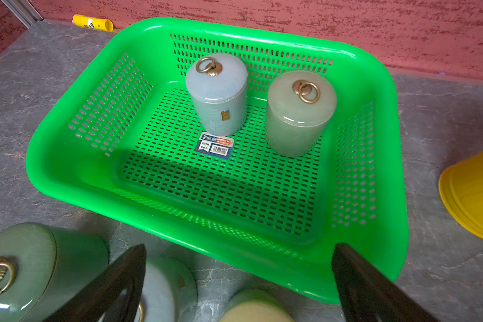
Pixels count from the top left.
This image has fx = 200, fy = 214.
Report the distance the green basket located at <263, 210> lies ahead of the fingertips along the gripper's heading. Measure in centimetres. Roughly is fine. 14 centimetres.
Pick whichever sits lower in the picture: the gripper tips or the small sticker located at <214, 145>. The gripper tips.
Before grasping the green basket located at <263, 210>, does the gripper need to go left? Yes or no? No.
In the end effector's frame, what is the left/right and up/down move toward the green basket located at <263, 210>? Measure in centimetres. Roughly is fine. Right 4 centimetres, down 10 centimetres.
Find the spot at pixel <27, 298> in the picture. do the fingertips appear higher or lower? Higher.
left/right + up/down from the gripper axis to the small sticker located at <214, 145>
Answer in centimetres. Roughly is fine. Left 3 centimetres, down 5 centimetres.
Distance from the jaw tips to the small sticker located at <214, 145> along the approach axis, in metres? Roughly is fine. 0.21 metres.
